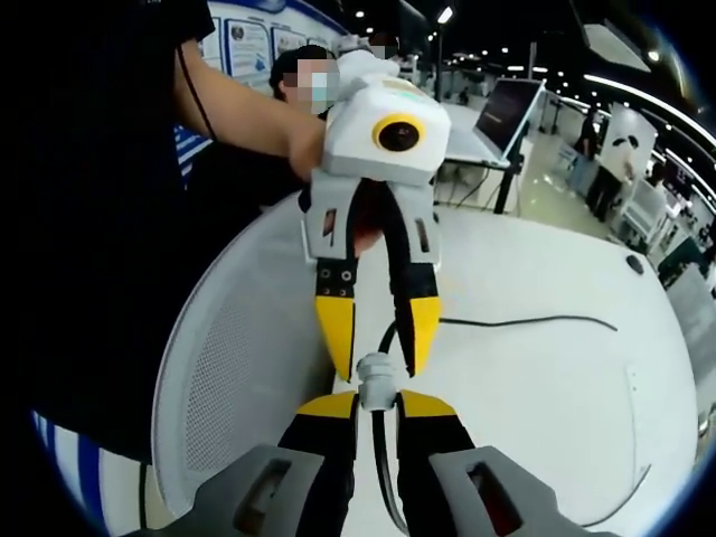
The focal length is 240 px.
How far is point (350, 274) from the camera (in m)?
0.131
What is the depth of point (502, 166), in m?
0.456
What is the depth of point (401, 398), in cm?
9.9
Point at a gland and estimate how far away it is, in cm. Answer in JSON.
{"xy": [379, 382], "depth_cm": 11.2}
